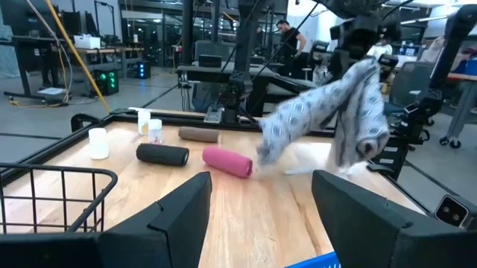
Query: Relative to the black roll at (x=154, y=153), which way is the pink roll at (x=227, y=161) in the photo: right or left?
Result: Right.
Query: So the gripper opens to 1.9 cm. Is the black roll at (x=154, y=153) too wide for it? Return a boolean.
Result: True
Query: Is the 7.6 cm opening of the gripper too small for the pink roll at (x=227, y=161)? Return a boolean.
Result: False
